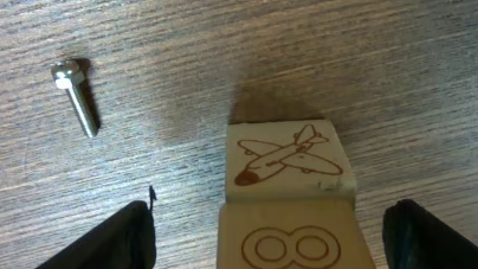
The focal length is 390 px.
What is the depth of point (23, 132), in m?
0.109
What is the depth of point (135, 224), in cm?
8.3
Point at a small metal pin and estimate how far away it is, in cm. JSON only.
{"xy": [69, 77], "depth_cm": 9.7}
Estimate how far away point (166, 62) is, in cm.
10.4
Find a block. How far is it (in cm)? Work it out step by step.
Position in the image: (292, 249)
Edge pixels: (218, 247), (366, 247)
Apparent span = 366 − 218 = 148 px
True span ≈ 2.9 cm
Distance = focal length × true span / apparent span = 390 × 2.9 / 148 = 7.6 cm
